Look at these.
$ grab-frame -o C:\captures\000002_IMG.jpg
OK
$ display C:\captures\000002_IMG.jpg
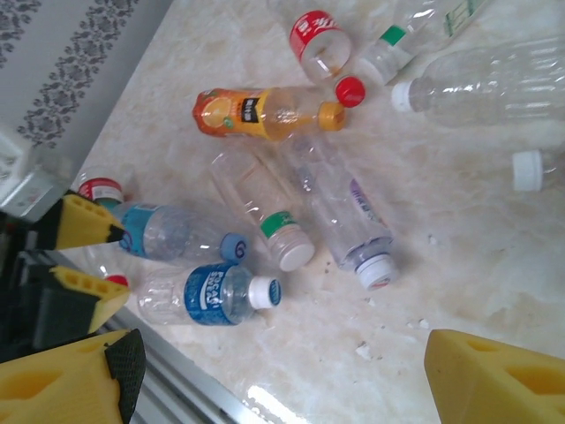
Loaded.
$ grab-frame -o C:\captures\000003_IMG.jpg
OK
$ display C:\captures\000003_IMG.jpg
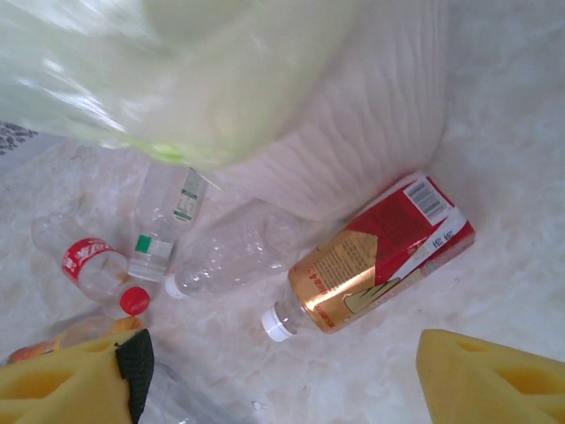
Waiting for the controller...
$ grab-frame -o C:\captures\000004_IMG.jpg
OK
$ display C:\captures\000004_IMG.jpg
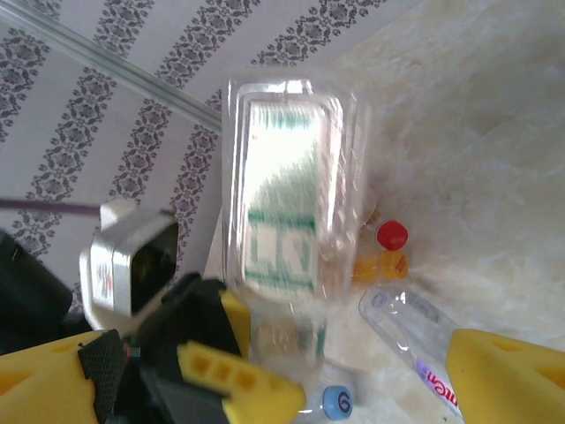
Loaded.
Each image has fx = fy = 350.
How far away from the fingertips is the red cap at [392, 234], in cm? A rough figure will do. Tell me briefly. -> About 29 centimetres straight-line.
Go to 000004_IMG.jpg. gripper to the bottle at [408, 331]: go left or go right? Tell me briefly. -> Going by the photo, right.
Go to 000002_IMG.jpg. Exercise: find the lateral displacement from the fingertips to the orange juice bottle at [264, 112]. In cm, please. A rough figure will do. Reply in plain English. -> 2 centimetres to the left to line up with the orange juice bottle at [264, 112].
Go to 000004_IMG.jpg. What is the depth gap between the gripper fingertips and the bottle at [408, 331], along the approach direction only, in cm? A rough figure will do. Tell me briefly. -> 20 centimetres.
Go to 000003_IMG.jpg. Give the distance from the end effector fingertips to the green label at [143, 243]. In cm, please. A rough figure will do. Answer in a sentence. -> It measures 34 centimetres.
